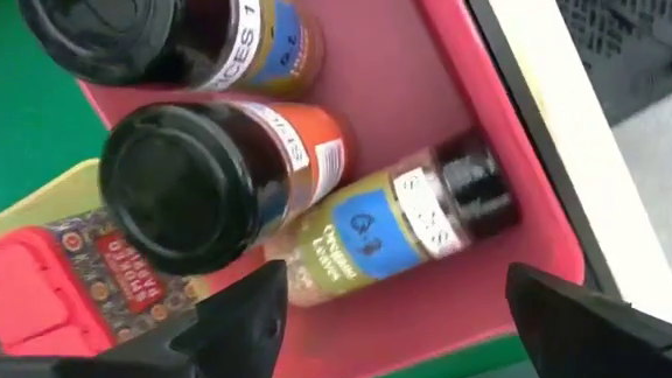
Quick check: is the pink tray at (453, 93) left or right of the hand in the frame?
a) right b) left
Answer:
a) right
Which way does the pink tray at (453, 93) have to go in the picture to reach the upright black-capped bottle at (186, 188)? Up or down?
a) up b) down
Answer:
b) down
From the camera's view, to reach the upright black-capped bottle at (186, 188), which way must the pink tray at (453, 93) travel horizontally?
a) right b) left
Answer:
b) left
Is a 20 cm forward movement of the gripper going to overshoot the pink tray at (453, 93) with the fingertips?
a) No b) Yes
Answer:
b) Yes
Does moving the pink tray at (453, 93) to where the upright black-capped bottle at (186, 188) is mean moving it farther from the camera or closer to the camera?
a) closer b) farther
Answer:
a) closer
